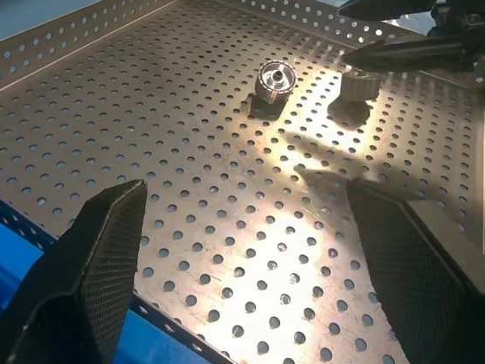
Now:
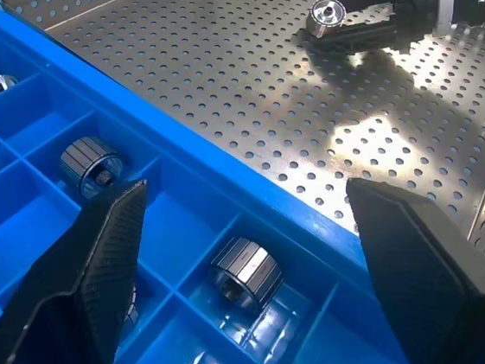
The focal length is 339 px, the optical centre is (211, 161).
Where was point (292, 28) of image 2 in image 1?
[241, 92]
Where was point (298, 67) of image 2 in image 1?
[252, 143]
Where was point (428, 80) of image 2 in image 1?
[392, 144]
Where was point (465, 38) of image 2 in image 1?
[418, 90]
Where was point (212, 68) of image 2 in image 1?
[151, 157]
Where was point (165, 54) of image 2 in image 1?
[93, 142]
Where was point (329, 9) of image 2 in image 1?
[279, 74]
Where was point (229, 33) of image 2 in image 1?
[169, 107]
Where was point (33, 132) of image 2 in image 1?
out of view
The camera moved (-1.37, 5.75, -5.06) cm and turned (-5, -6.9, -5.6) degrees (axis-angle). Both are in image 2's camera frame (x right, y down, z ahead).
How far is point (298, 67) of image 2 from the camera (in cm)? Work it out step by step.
Match in image 1: (252, 143)
Lens distortion: small
With the camera's turn undone = (252, 143) rotated by (5, 6.9, 5.6) degrees = (298, 119)
Shift in y = 119 - 67 = 52 px
Pixels from centre = 119 - 161 = -42 px
Depth = (focal length * move down - pixels from centre * move ahead) / shift = (339 * 5.75 - (-42) * (-5.06)) / 52 = (1949.25 - 212.52) / 52 = 1736.73 / 52 = 33.4 cm
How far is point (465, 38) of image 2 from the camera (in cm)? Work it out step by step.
Match in image 1: (418, 90)
Lens distortion: too large to triangulate
Estimated depth: about 38.0 cm
